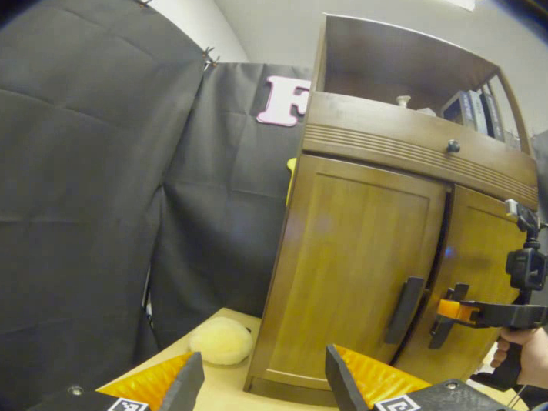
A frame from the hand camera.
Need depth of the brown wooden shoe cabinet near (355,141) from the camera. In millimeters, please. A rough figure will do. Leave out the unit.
466
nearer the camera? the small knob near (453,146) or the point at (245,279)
small knob near (453,146)
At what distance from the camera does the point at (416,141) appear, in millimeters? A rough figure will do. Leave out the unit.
443
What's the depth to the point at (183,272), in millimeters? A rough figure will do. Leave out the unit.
1070
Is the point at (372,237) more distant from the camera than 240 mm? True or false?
True
